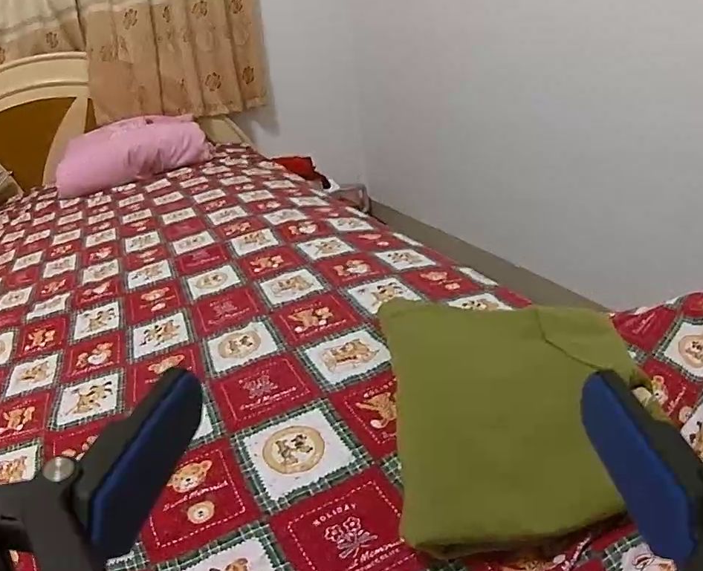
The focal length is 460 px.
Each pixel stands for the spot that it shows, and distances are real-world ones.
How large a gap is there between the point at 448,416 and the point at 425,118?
1661 millimetres

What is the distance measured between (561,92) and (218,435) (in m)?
1.301

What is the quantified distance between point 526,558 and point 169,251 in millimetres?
744

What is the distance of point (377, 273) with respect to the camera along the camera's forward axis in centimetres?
68.1

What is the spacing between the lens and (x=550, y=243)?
1443 millimetres

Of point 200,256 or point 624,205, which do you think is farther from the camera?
point 624,205

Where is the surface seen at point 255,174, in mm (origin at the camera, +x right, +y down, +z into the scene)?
(-285, -319, 1288)

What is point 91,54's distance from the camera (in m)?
1.461

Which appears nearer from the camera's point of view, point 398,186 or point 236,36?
point 236,36

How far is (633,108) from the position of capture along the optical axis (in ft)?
3.216

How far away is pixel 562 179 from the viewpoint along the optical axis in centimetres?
129.6

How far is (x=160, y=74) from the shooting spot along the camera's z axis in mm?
1640

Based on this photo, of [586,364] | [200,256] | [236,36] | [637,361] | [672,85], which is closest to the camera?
[586,364]

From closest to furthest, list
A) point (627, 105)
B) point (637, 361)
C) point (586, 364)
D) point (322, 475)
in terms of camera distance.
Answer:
point (322, 475) < point (586, 364) < point (637, 361) < point (627, 105)

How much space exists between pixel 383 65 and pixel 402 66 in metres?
0.139

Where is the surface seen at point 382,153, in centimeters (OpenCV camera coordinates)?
(14.4, -63.4, 212.3)

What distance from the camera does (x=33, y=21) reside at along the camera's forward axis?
1312mm

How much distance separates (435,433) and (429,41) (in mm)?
1647

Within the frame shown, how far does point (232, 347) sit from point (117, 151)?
1.147 m

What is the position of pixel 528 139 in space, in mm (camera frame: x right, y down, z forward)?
(577, -471, 1353)

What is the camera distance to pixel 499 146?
147.9 centimetres

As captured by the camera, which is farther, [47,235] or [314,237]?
[47,235]

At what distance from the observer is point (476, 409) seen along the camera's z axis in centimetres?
31.9
